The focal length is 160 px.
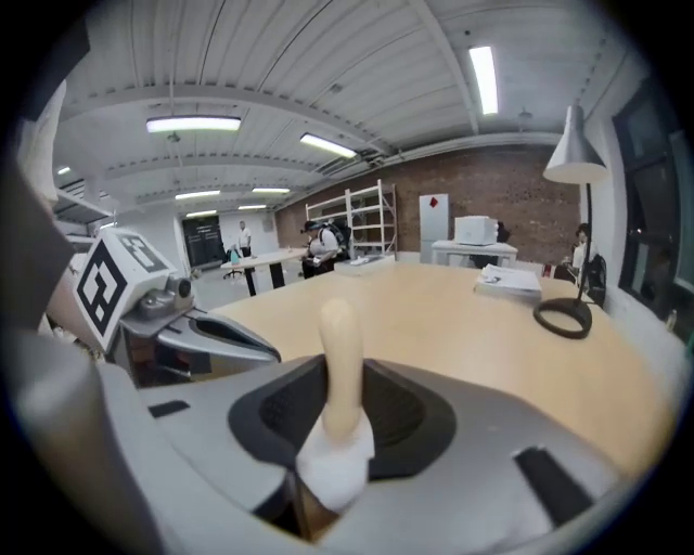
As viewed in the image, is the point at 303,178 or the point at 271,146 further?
the point at 303,178

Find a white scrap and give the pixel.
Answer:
(334, 463)

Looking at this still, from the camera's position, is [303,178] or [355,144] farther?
[303,178]

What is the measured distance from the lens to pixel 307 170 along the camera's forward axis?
402.0 cm

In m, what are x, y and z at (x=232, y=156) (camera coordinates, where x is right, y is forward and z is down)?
(-2.489, 2.716, -2.623)

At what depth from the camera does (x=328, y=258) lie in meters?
2.176

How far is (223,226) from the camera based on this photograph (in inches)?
216.10

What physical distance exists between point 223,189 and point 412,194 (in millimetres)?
5621

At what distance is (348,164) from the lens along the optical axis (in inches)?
143.68

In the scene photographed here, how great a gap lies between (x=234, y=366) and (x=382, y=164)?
14.794ft

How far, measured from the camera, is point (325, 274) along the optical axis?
0.741 meters

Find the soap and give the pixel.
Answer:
[341,364]

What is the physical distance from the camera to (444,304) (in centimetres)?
37.1

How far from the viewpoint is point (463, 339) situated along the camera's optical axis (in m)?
0.239

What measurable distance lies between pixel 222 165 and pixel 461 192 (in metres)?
5.081

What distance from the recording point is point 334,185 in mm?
5066

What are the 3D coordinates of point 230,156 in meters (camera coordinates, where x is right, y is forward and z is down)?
(-2.525, 2.686, -2.611)

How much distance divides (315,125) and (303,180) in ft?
10.075

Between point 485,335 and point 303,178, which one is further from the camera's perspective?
point 303,178
